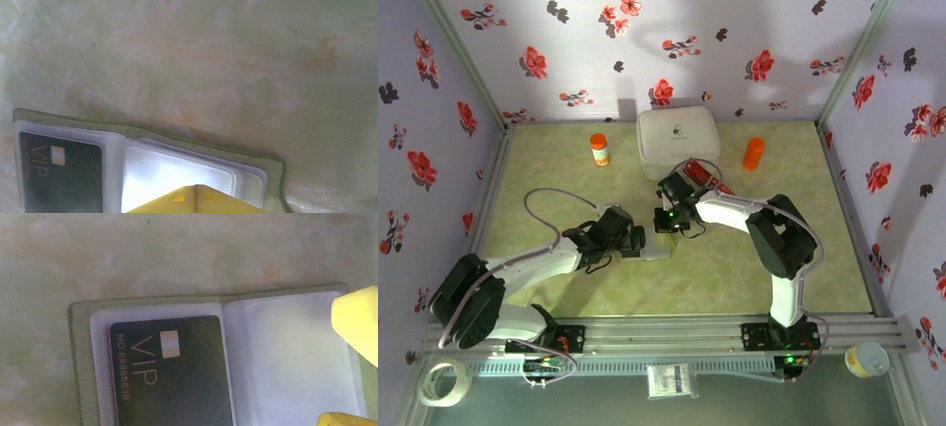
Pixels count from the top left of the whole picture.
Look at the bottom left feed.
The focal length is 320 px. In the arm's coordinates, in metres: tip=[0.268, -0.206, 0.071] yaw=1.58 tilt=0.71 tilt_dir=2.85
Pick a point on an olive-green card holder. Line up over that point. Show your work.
Olive-green card holder: pixel (89, 400)
Where the gripper would land: (128, 393)
Offset right in the picture ≈ -0.015 m
Offset up in the picture ≈ -0.004 m
Picture right, in the arm's axes = (cos(yaw), sin(yaw)) = (cos(1.58), sin(1.58)) = (-0.009, 1.000)
Picture up, in the arm's axes = (-sin(yaw), cos(yaw)) = (-1.000, -0.009)
Move = offset right * picture right + offset up * picture up = -0.015 * (-0.009, 1.000) + (-0.004) * (-1.000, -0.009) = (0.004, -0.015) m
Target = tip + move = (0.268, -0.206) + (0.004, -0.015) = (0.272, -0.221) m
Length of the move = sqrt(0.004^2 + (-0.015)^2) = 0.016 m
Lined up before moving (within 0.02 m)? 0.016 < 0.02, so yes
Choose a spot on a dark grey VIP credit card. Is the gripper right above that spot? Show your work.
Dark grey VIP credit card: pixel (175, 416)
Where the gripper would land: (128, 393)
Offset right in the picture ≈ 0.021 m
Offset up in the picture ≈ -0.009 m
Picture right, in the arm's axes = (cos(yaw), sin(yaw)) = (cos(1.58), sin(1.58)) = (-0.009, 1.000)
Picture up, in the arm's axes = (-sin(yaw), cos(yaw)) = (-1.000, -0.009)
Move = offset right * picture right + offset up * picture up = 0.021 * (-0.009, 1.000) + (-0.009) * (-1.000, -0.009) = (0.009, 0.021) m
Target = tip + move = (0.268, -0.206) + (0.009, 0.021) = (0.277, -0.185) m
Length of the move = sqrt(0.009^2 + 0.021^2) = 0.023 m
Lined up (within 0.02 m)? 0.023 >= 0.02, so no
